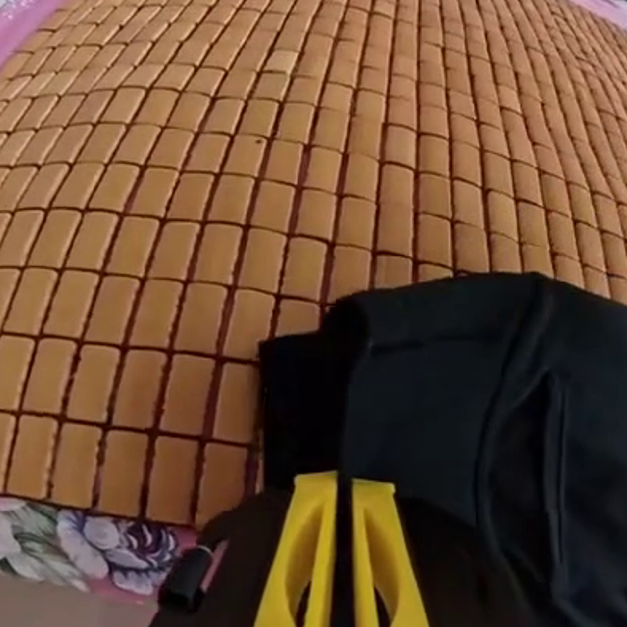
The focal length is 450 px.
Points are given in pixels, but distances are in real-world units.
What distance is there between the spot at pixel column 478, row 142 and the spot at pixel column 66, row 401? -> My estimate is 0.396 metres.
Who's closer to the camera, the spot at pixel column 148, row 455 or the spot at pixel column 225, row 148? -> The spot at pixel column 148, row 455, I think.
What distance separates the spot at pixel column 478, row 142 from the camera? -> About 0.406 metres from the camera.
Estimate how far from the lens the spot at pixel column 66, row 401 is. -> That's 0.247 metres.
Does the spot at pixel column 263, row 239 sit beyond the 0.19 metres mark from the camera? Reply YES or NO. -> YES
